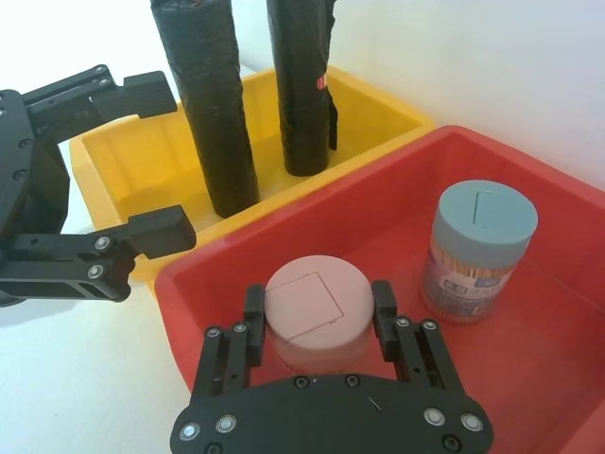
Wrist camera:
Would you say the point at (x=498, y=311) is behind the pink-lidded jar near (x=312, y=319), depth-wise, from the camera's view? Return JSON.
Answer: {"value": true}
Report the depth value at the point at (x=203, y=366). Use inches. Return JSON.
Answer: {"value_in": 5.2}
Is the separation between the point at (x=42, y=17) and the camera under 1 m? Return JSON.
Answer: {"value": true}
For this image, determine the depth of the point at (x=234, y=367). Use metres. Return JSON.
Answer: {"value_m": 0.132}
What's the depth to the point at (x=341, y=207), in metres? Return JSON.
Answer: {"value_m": 0.244}
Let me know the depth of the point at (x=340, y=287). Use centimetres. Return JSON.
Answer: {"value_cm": 16.2}
